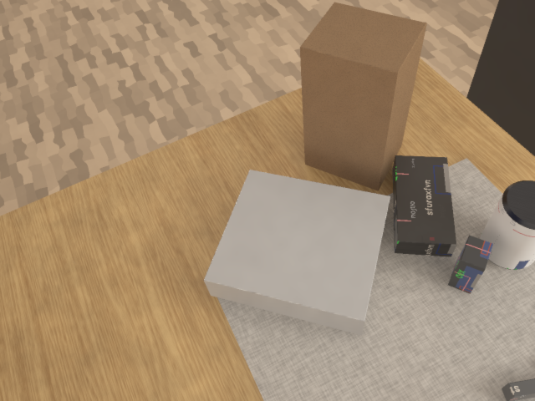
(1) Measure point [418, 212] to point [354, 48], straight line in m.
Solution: 0.25m.
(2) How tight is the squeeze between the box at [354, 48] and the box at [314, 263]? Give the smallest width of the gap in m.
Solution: 0.04m.
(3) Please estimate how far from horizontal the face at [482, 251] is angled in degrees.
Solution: 0°.
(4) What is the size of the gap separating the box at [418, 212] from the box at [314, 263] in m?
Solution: 0.01m.
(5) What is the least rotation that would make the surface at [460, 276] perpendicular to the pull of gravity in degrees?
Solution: 90°.
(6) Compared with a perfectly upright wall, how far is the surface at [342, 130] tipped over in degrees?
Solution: 0°.
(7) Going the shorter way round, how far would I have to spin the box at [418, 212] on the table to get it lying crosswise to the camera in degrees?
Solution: 83°.
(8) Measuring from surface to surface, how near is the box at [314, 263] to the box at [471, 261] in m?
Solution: 0.10m.
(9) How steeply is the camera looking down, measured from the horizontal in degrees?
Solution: 55°.
